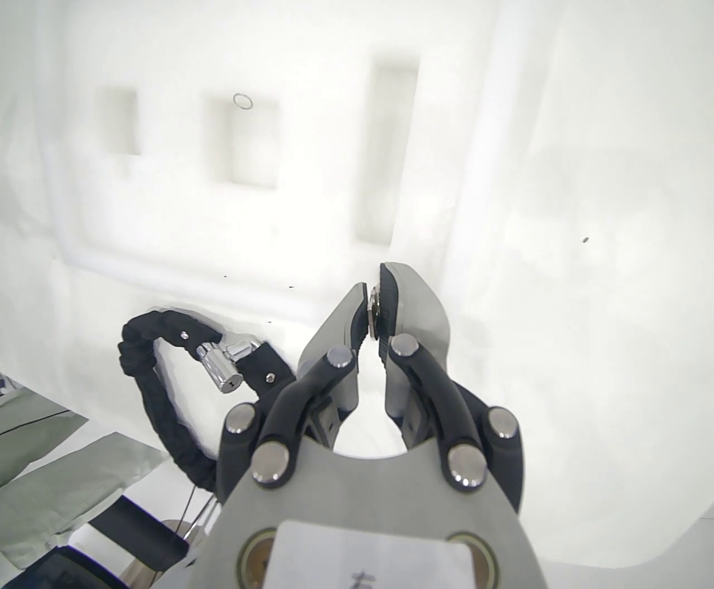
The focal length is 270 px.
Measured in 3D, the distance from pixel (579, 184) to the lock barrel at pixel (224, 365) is 26.5 cm.
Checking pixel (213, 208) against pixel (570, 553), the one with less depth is pixel (213, 208).
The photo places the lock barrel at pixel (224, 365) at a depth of 20.7 cm.
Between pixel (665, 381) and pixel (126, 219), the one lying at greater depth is pixel (126, 219).
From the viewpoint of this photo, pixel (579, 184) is 14.9 cm away.
